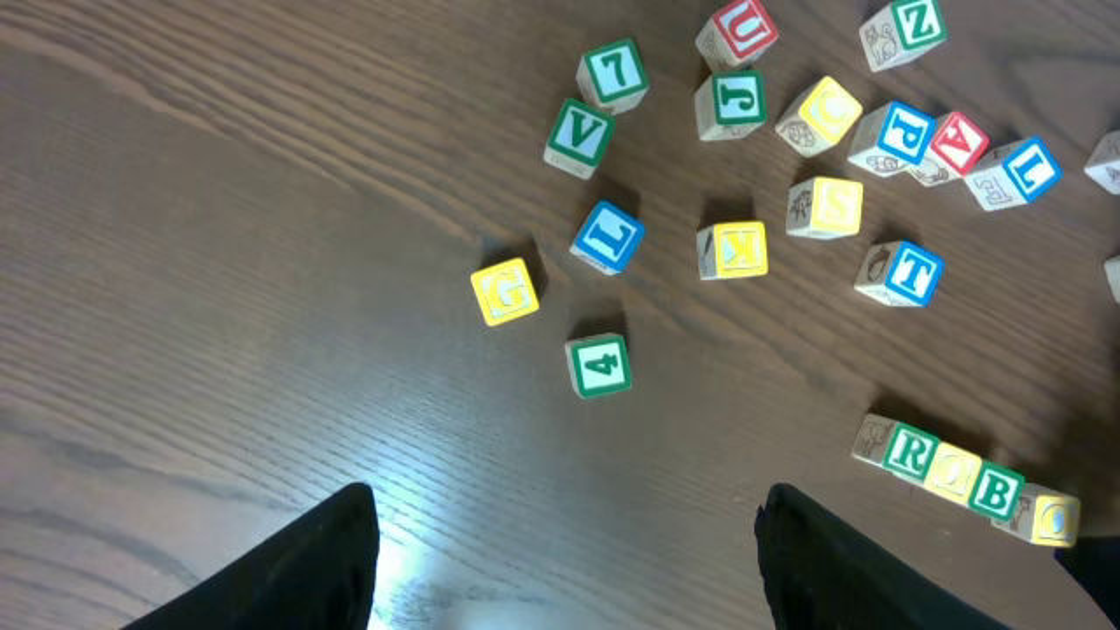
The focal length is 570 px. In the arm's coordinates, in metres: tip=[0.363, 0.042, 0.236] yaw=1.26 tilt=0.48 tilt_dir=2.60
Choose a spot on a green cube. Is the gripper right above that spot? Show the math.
Green cube: pixel (597, 357)
Where the gripper would land: (512, 378)
Error right in the image: about 0.046 m
Error up in the image: about 0.014 m
Image right, in the arm's axes = (cos(yaw), sin(yaw)) = (cos(1.26), sin(1.26)) = (0.306, 0.952)
Image up, in the arm's axes = (-sin(yaw), cos(yaw)) = (-0.952, 0.306)
Move = error right * image right + error up * image up = 0.046 * (0.306, 0.952) + 0.014 * (-0.952, 0.306) = (0.001, 0.048) m
Goal = tip + move = (0.363, 0.042) + (0.001, 0.048) = (0.364, 0.090) m
Length of the move = sqrt(0.001^2 + 0.048^2) = 0.048 m
Lined up (within 0.02 m)? 0.048 >= 0.02, so no
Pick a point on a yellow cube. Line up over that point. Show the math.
Yellow cube: pixel (503, 291)
Where the gripper would land: (512, 378)
Error right in the image: about -0.006 m
Error up in the image: about 0.049 m
Image right, in the arm's axes = (cos(yaw), sin(yaw)) = (cos(1.26), sin(1.26)) = (0.306, 0.952)
Image up, in the arm's axes = (-sin(yaw), cos(yaw)) = (-0.952, 0.306)
Move = error right * image right + error up * image up = -0.006 * (0.306, 0.952) + 0.049 * (-0.952, 0.306) = (-0.048, 0.009) m
Goal = tip + move = (0.363, 0.042) + (-0.048, 0.009) = (0.315, 0.051) m
Length of the move = sqrt((-0.048)^2 + 0.009^2) = 0.049 m
Lined up before the move (within 0.02 m)? 0.049 >= 0.02, so no
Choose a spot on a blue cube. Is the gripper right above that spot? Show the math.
Blue cube: pixel (613, 233)
Where the gripper would land: (512, 378)
Error right in the image: about 0.053 m
Error up in the image: about 0.082 m
Image right, in the arm's axes = (cos(yaw), sin(yaw)) = (cos(1.26), sin(1.26)) = (0.306, 0.952)
Image up, in the arm's axes = (-sin(yaw), cos(yaw)) = (-0.952, 0.306)
Move = error right * image right + error up * image up = 0.053 * (0.306, 0.952) + 0.082 * (-0.952, 0.306) = (-0.062, 0.076) m
Goal = tip + move = (0.363, 0.042) + (-0.062, 0.076) = (0.301, 0.118) m
Length of the move = sqrt((-0.062)^2 + 0.076^2) = 0.098 m
Lined up (within 0.02 m)? 0.098 >= 0.02, so no
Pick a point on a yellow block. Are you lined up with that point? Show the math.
Yellow block: pixel (954, 469)
Where the gripper would land: (512, 378)
Error right in the image: about 0.262 m
Error up in the image: about -0.053 m
Image right, in the arm's axes = (cos(yaw), sin(yaw)) = (cos(1.26), sin(1.26)) = (0.306, 0.952)
Image up, in the arm's axes = (-sin(yaw), cos(yaw)) = (-0.952, 0.306)
Move = error right * image right + error up * image up = 0.262 * (0.306, 0.952) + (-0.053) * (-0.952, 0.306) = (0.131, 0.233) m
Goal = tip + move = (0.363, 0.042) + (0.131, 0.233) = (0.494, 0.275) m
Length of the move = sqrt(0.131^2 + 0.233^2) = 0.267 m
Lined up (within 0.02 m)? 0.267 >= 0.02, so no
